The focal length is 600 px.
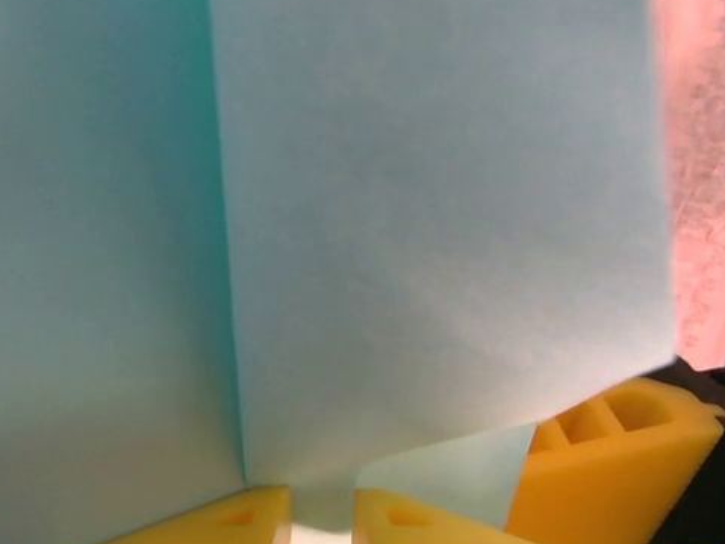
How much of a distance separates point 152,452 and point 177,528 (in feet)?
0.035

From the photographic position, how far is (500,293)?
0.085 metres

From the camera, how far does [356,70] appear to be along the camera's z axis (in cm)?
7.0

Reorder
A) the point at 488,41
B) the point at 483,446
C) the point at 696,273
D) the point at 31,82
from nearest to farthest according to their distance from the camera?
the point at 31,82 < the point at 488,41 < the point at 483,446 < the point at 696,273

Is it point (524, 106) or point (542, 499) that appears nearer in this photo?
point (524, 106)

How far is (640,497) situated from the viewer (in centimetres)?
10.1

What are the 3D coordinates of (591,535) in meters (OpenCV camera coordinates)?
(0.040, 0.046, 0.106)

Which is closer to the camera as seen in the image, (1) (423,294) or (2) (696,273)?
(1) (423,294)

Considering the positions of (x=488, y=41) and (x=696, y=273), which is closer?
(x=488, y=41)

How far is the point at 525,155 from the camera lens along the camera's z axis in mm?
79

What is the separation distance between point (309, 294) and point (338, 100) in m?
0.025

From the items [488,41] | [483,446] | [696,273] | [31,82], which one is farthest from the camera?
[696,273]

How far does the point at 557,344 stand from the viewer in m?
0.090

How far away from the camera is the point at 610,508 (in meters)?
0.102

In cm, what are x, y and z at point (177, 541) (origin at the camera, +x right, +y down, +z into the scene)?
(-2.2, 3.2, 6.8)

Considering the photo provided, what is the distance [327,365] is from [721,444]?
0.066m

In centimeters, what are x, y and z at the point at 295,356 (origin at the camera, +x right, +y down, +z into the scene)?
(-0.9, 1.2, 8.0)

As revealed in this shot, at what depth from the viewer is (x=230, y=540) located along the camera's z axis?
0.226 ft

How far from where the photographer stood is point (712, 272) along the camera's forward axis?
34.5 cm

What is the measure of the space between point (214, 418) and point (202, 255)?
0.89 inches

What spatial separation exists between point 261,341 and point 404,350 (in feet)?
0.067

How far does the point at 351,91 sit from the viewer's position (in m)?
0.071
